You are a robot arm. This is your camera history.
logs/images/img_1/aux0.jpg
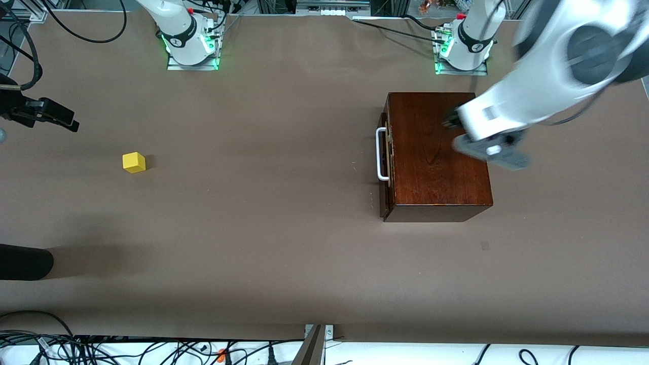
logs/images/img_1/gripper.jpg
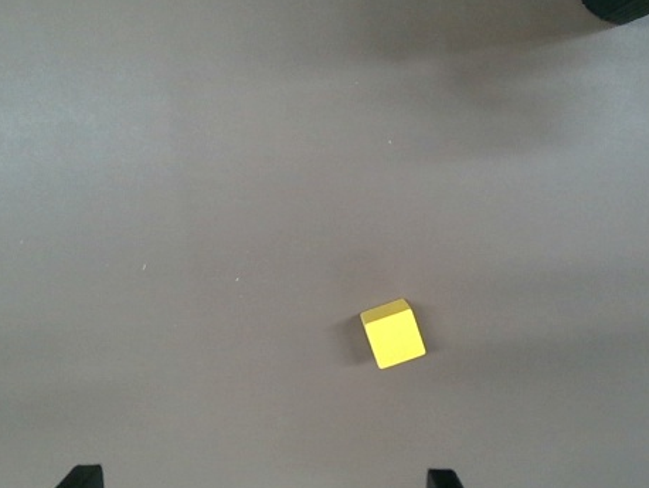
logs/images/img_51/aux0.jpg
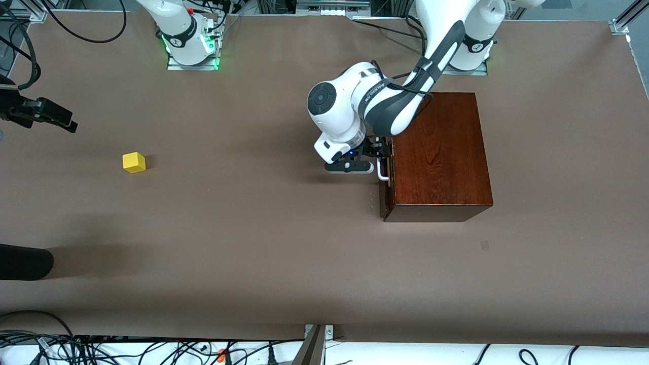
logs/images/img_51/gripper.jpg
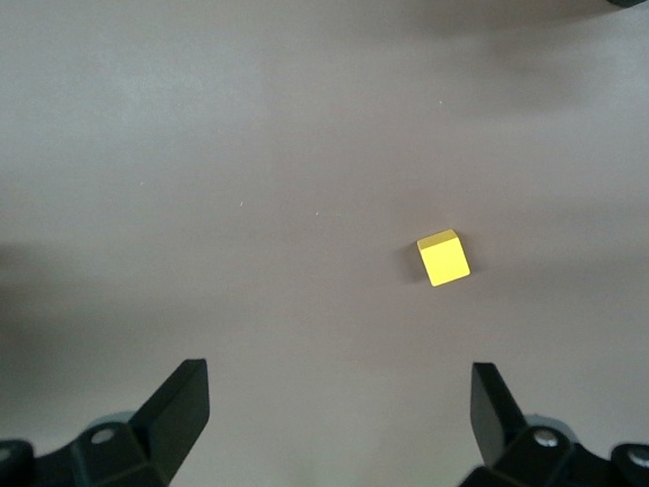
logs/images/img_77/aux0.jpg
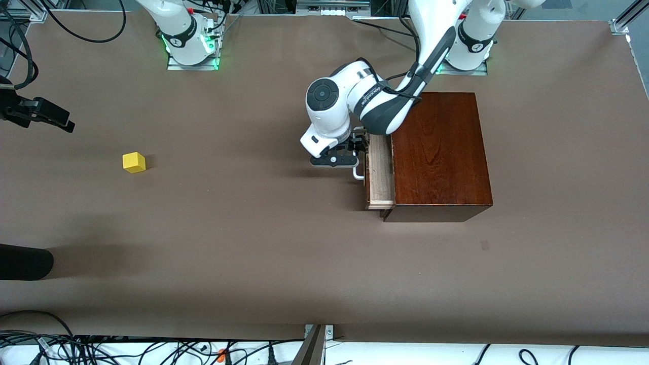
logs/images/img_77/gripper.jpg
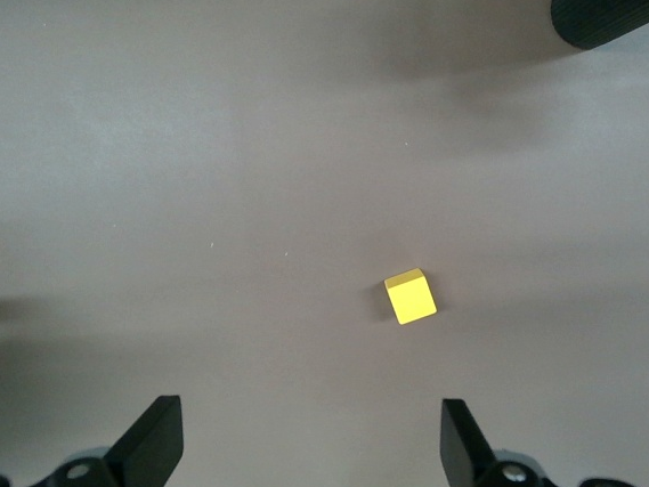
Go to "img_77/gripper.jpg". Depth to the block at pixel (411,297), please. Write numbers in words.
fifty-five centimetres
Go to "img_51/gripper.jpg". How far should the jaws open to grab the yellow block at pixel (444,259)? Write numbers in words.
five centimetres
